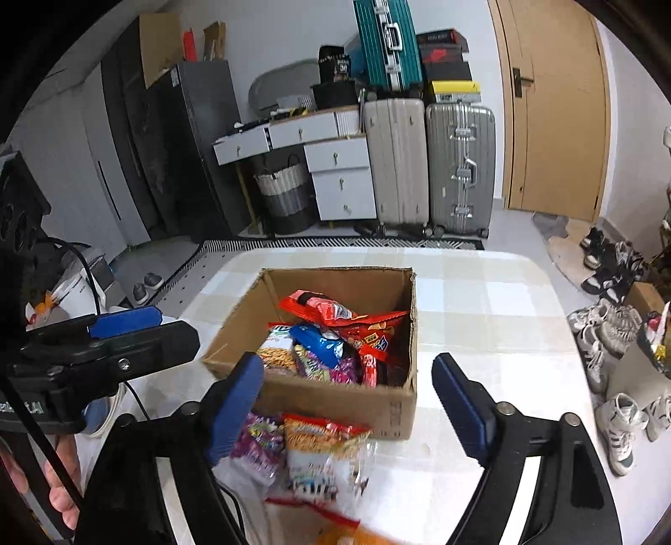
Prompt: I want to know how far the open cardboard box at (x=399, y=403) is from the camera. I need it in inches.
Response: 7.0 inches.

Prompt: What's the depth of the surface at (x=542, y=263) in this frame, in inches?
Response: 47.4 inches.

Prompt: From the camera's point of view, which is nearer: the checked table at (x=482, y=302) or the surface at (x=487, y=385)?
Response: The surface at (x=487, y=385).

Prompt: distance camera the table stand suitcases at (x=461, y=167)
I need it in inches.
Response: 49.5 inches.

Prompt: Hey, which is nearer the camera, the surface at (x=425, y=350) or the surface at (x=301, y=426)?
Response: The surface at (x=301, y=426).

Prompt: Depth of the surface at (x=291, y=353) minus depth of the surface at (x=246, y=372), in inches?
Response: 7.3 inches.

Prompt: Where along the depth axis is the surface at (x=162, y=186), counting from the camera, in inches?
Response: 73.1 inches.

